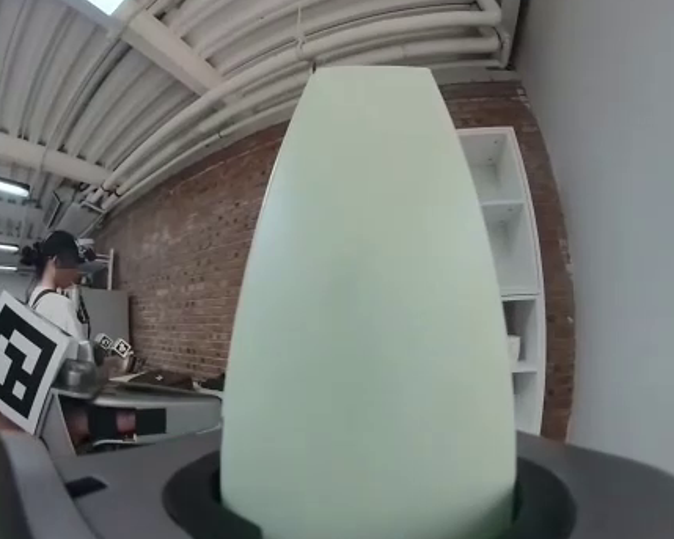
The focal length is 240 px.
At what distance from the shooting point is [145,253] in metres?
2.026

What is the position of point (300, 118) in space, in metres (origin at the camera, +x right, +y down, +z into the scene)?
(-0.017, -0.068, 0.100)

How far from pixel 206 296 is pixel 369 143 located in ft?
5.904

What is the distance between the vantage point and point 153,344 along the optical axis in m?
1.823

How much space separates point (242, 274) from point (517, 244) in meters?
1.484

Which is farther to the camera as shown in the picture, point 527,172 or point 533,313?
point 527,172

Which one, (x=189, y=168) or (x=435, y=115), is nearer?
(x=435, y=115)

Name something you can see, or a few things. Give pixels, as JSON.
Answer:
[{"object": "panel", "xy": [374, 299]}]

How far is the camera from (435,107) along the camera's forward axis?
0.319 feet

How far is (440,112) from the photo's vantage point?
0.095m

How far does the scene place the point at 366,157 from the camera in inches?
3.17

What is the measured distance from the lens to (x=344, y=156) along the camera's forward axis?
82 mm

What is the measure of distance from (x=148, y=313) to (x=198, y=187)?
1209mm

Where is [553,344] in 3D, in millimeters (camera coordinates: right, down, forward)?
(991, 317, 794)

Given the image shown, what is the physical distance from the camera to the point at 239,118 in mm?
1543

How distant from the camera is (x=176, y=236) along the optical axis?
1.838m

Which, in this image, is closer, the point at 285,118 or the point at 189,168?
the point at 285,118

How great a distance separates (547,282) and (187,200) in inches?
98.67
